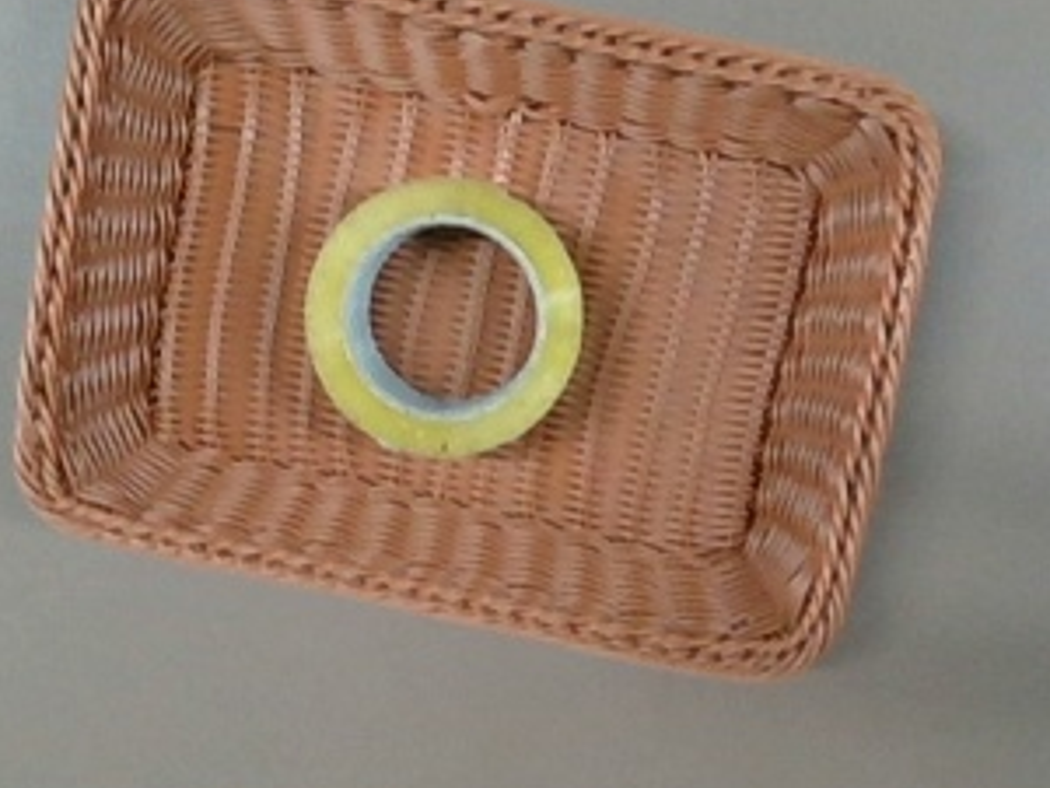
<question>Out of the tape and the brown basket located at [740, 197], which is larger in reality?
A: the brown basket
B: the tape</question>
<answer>A: the brown basket</answer>
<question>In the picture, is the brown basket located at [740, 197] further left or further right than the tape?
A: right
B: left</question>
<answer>A: right</answer>
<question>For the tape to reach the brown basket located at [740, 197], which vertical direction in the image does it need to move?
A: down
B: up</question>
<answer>B: up</answer>
